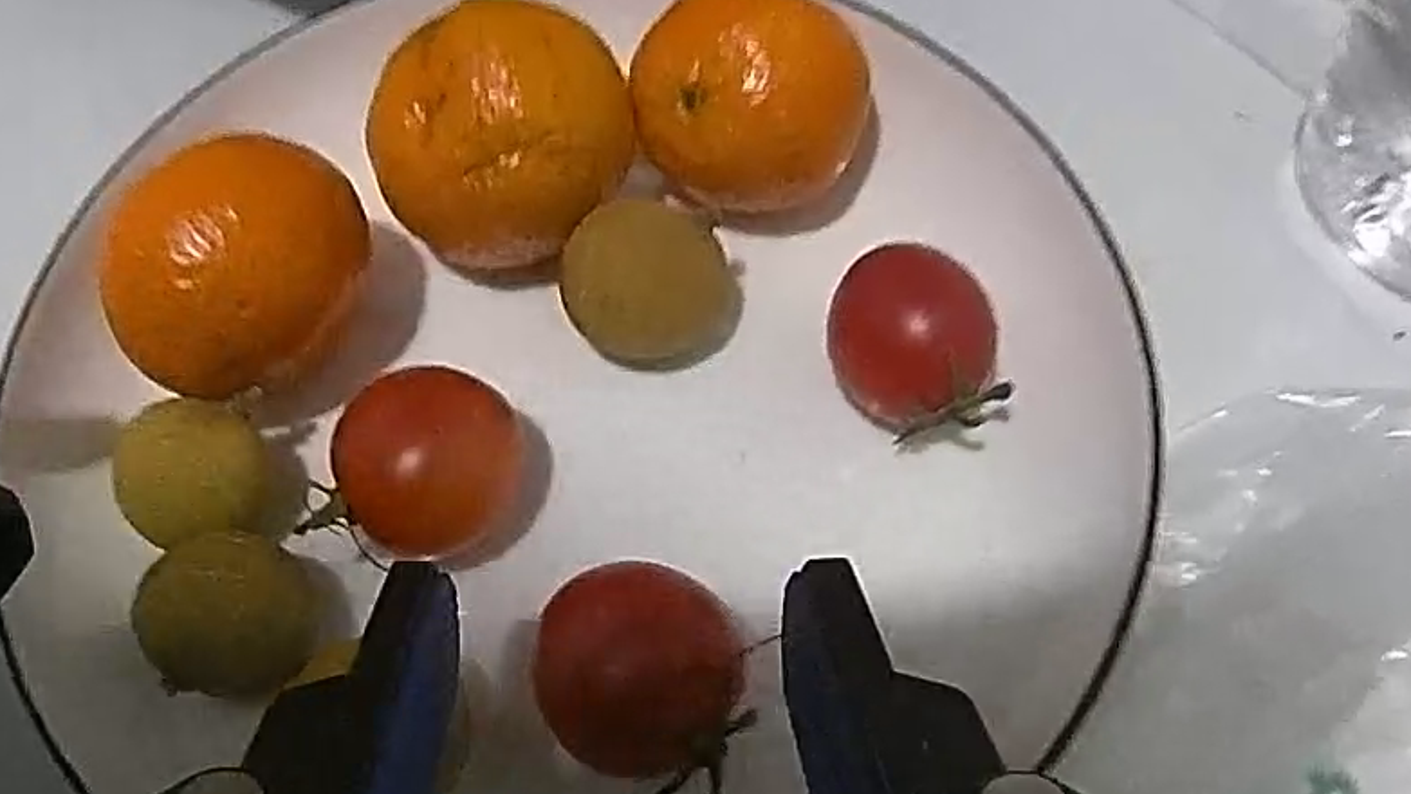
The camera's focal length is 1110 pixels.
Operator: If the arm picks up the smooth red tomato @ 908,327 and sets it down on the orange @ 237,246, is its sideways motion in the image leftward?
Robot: Yes
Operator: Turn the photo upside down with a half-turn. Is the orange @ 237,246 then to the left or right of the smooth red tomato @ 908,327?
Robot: Right
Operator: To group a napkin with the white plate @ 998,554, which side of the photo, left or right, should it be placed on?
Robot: Right
